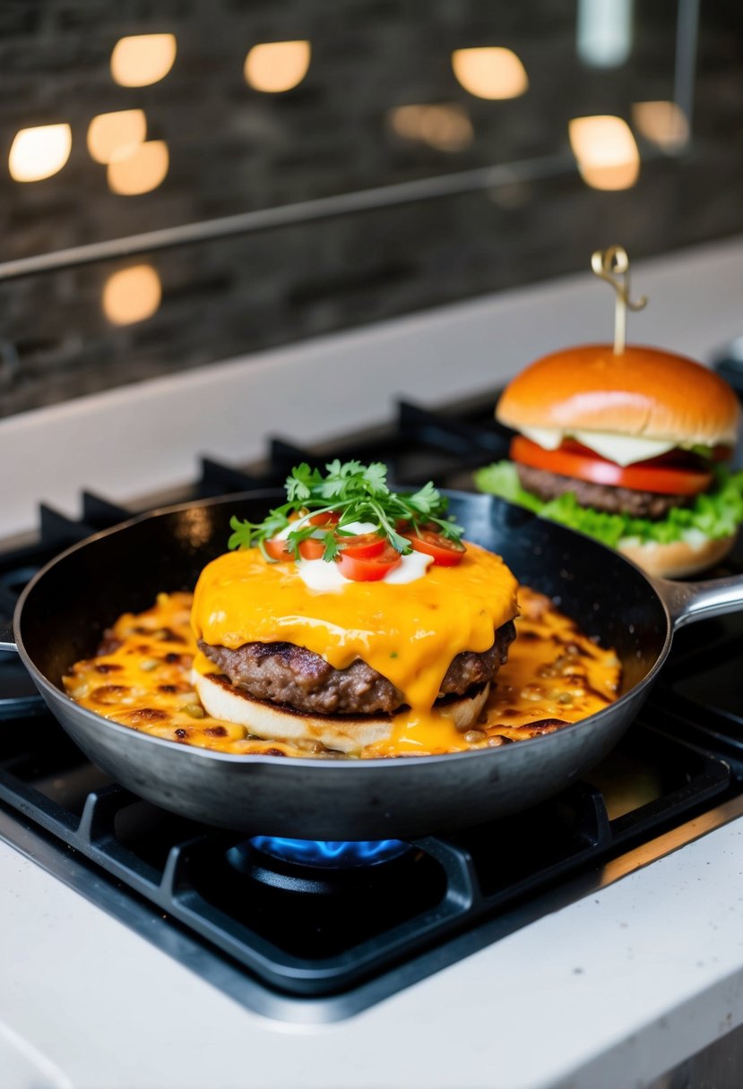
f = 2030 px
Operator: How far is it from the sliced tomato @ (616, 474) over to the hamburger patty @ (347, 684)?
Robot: 27.2 cm
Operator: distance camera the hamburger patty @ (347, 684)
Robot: 70.0 cm
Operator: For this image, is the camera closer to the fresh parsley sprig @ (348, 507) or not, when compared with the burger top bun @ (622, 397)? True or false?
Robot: True
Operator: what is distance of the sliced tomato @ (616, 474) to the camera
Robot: 93.0 cm
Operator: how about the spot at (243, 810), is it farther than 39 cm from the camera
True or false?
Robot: True
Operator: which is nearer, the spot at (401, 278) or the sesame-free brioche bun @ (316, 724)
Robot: The sesame-free brioche bun @ (316, 724)
